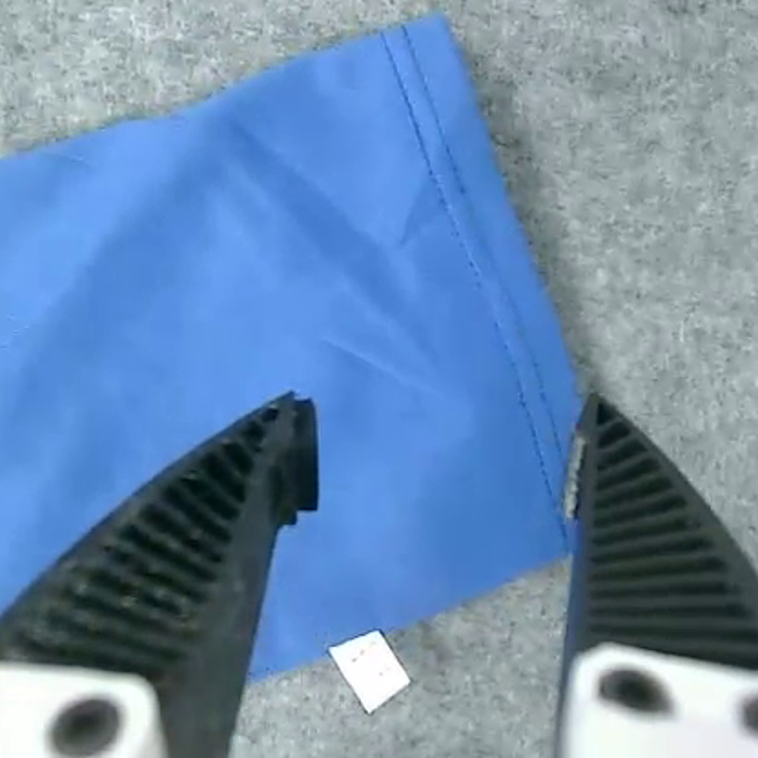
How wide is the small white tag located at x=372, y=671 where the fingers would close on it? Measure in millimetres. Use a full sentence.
The small white tag located at x=372, y=671 is approximately 13mm in width.
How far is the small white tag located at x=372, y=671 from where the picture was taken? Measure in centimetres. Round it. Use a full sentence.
Relative to the camera, the small white tag located at x=372, y=671 sits at a depth of 22cm.
